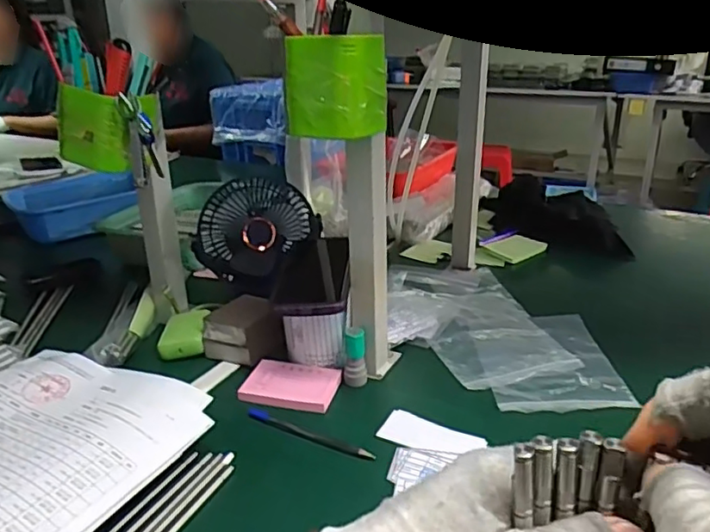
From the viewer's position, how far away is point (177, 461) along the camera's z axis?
21.03 inches

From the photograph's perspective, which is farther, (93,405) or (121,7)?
(121,7)

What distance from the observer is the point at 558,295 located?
1060 millimetres

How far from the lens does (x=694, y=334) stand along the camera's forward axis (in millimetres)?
860

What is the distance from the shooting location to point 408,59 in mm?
1293

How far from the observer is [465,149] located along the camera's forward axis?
33.39 inches

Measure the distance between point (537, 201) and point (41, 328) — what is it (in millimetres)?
826

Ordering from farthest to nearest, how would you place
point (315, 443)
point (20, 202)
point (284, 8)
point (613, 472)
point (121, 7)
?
point (20, 202), point (284, 8), point (121, 7), point (315, 443), point (613, 472)

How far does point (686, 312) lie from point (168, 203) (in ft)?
2.468

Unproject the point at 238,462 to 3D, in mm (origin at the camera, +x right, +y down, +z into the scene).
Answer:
(-106, 180, 552)

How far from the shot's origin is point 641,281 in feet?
3.068

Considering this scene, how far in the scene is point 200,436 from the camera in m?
0.547

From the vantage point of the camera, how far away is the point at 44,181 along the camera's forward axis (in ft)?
4.311

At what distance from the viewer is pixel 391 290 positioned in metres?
0.830

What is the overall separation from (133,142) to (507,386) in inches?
18.61

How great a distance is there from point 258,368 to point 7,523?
286mm

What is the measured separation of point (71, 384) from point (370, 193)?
1.115 ft

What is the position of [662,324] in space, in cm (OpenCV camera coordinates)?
(47.5, 9.0, 90.2)

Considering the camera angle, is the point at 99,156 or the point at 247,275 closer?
the point at 99,156

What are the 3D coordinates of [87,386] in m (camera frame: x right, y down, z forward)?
(-0.253, 0.115, 0.579)

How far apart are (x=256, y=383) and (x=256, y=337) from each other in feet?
0.195

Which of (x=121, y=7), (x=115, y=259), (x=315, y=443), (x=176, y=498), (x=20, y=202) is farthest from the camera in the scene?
(x=20, y=202)
